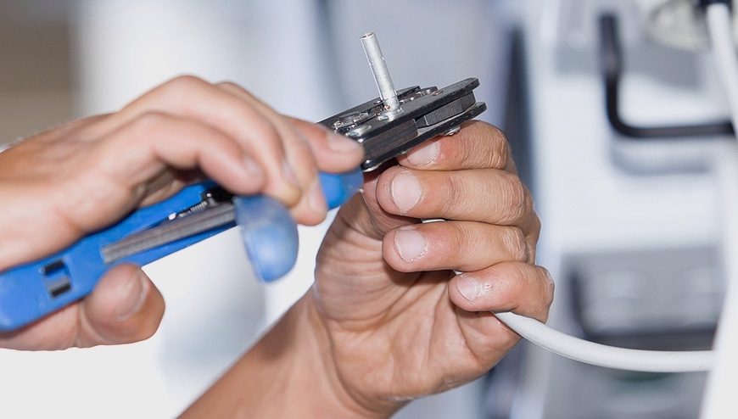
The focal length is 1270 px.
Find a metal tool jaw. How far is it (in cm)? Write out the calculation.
Location: (406, 122)
Opposite edges: (335, 131), (481, 102)
Apparent size = sqrt((481 - 335)^2 + (131 - 102)^2) = 149 px
Real size ≈ 6.3 cm
Depth = focal length * real size / apparent size = 1270 * 6.3 / 149 = 53.7 cm
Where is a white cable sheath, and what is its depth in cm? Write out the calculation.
Location: (606, 351)
Opposite edges: (494, 314), (708, 368)
Apparent size = sqrt((708 - 494)^2 + (368 - 314)^2) = 221 px
Real size ≈ 9.2 cm
Depth = focal length * real size / apparent size = 1270 * 9.2 / 221 = 52.9 cm
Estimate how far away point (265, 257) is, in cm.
43.6
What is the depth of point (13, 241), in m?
0.479
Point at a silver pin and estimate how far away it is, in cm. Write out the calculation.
Location: (381, 74)
Opposite edges: (366, 32), (394, 114)
Apparent size = sqrt((394 - 366)^2 + (114 - 32)^2) = 87 px
Real size ≈ 3.7 cm
Depth = focal length * real size / apparent size = 1270 * 3.7 / 87 = 54.0 cm
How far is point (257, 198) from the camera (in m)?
0.459
